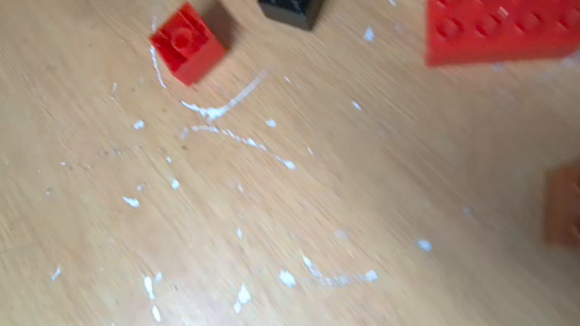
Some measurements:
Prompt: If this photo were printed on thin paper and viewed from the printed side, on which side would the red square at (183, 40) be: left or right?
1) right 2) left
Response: 2

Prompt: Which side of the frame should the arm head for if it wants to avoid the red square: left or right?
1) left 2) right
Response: 2

